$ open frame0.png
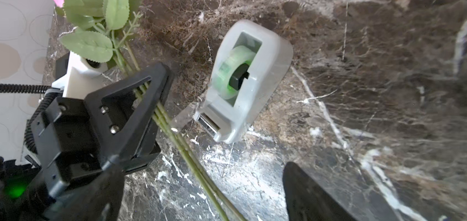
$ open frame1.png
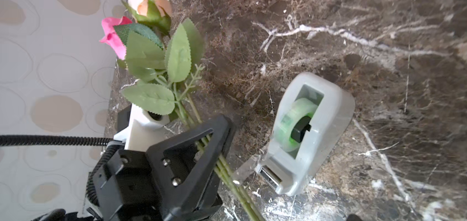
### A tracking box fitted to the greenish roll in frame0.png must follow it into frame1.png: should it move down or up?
Down.

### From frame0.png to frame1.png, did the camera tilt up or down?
Up.

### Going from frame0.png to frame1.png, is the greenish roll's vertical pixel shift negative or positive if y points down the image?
Positive.

